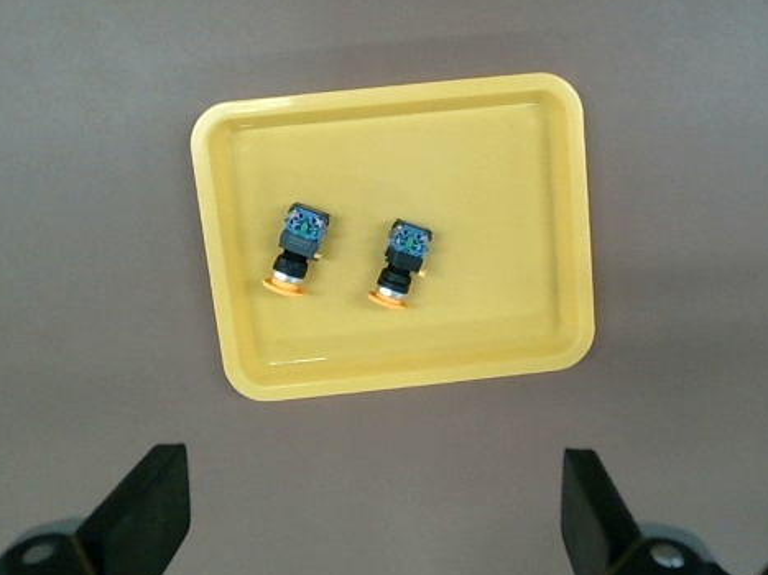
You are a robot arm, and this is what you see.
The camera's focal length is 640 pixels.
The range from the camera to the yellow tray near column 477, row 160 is 57 centimeters.
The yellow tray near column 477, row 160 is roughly 33 centimeters across.
